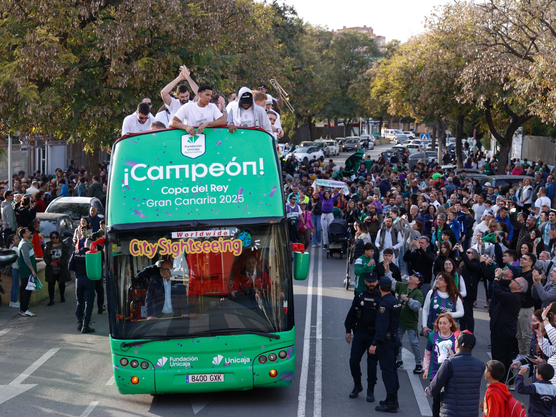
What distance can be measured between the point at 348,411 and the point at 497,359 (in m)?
2.57

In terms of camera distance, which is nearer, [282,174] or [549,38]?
[282,174]

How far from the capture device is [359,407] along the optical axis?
9194 mm

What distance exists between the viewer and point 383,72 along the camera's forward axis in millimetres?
46838

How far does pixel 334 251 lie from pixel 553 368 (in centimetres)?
1336

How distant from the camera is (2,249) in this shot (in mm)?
14064

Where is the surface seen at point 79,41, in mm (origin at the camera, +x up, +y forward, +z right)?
(3675, 15703, -4381)

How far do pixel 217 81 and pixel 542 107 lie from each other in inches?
395

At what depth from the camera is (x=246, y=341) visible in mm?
8660

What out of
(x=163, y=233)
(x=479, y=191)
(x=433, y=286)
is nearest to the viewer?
(x=163, y=233)

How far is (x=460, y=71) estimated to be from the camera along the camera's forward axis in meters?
30.9

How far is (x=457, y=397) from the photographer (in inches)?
275

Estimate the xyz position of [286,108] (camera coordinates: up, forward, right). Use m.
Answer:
(6.50, 46.42, 0.55)

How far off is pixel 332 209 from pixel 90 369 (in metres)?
11.0

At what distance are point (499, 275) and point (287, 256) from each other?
3.63 meters

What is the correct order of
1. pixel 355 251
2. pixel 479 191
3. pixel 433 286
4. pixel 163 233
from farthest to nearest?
pixel 479 191 → pixel 355 251 → pixel 433 286 → pixel 163 233

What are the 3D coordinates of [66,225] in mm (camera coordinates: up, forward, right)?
(-439, 18081, -5358)

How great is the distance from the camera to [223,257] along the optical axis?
859 cm

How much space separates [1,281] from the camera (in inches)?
587

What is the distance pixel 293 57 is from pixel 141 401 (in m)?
38.6

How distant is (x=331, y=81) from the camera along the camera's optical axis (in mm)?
69277

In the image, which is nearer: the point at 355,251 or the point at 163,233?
the point at 163,233

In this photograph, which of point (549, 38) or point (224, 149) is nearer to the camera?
point (224, 149)
